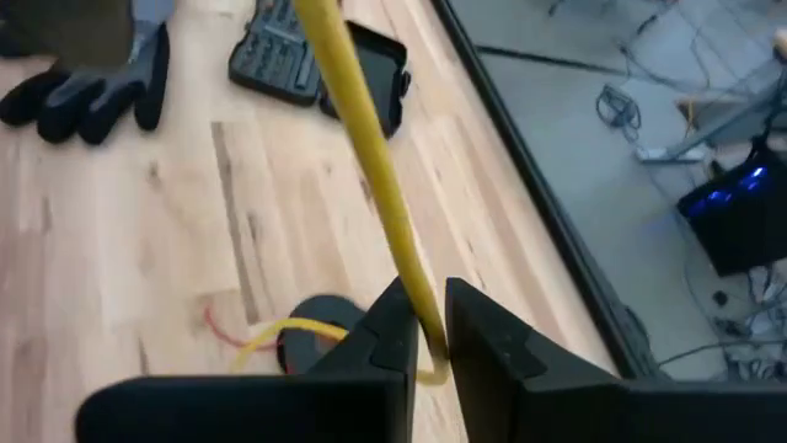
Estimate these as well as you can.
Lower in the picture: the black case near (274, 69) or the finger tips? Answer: The finger tips are lower in the picture.
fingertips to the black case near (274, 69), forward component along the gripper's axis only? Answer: Around 13.6 inches forward.
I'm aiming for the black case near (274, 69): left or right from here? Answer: I'm going with left.
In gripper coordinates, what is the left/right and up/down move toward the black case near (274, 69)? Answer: It's 5.3 inches left and 2.4 inches up in the gripper's frame.
